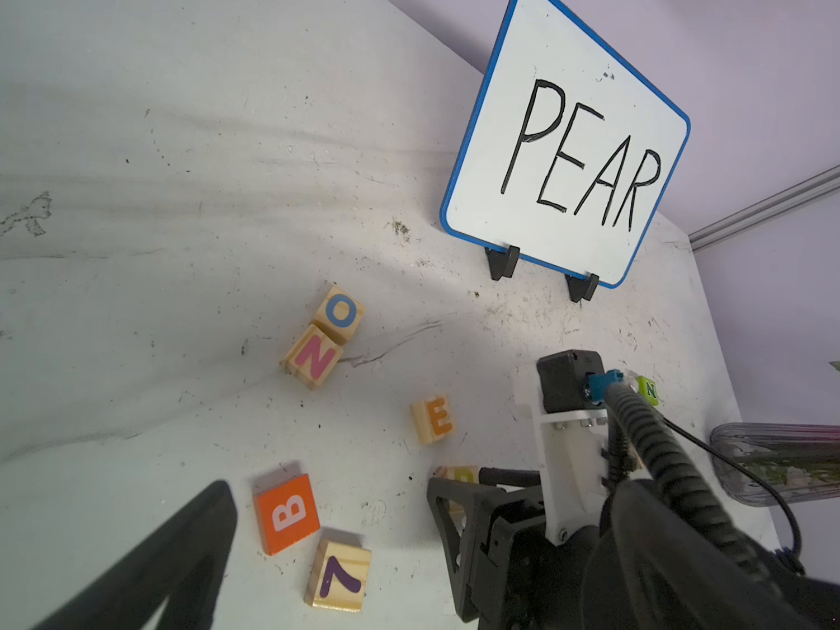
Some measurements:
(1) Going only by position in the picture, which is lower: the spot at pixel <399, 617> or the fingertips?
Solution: the spot at pixel <399, 617>
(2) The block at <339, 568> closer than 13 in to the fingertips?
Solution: yep
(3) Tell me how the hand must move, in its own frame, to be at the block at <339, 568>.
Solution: 2.1 in to the left, 5.7 in down, 2.5 in forward
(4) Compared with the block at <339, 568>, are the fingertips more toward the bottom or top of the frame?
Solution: top
